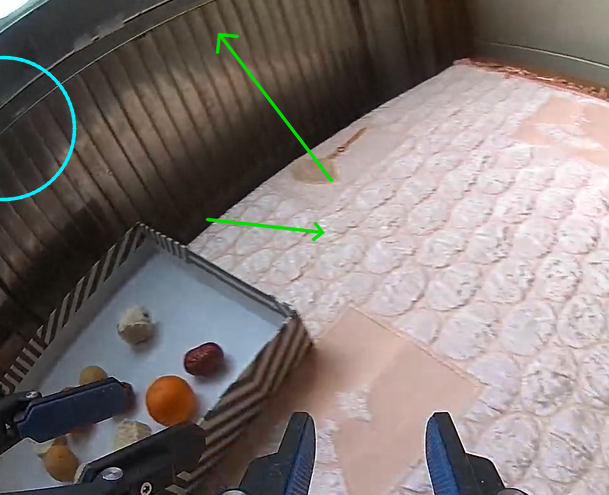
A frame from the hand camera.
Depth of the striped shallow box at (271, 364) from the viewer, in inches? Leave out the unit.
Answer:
8.2
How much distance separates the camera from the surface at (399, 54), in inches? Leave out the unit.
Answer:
24.2
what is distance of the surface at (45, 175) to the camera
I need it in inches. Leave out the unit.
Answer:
13.6
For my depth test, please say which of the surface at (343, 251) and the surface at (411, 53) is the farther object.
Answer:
surface at (411, 53)
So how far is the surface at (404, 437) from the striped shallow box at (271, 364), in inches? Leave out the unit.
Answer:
3.2
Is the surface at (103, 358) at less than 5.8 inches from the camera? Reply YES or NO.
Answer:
NO
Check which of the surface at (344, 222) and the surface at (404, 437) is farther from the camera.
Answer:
surface at (344, 222)
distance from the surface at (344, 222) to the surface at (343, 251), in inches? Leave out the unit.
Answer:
1.2
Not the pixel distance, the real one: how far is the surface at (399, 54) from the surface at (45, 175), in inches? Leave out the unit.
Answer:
22.1
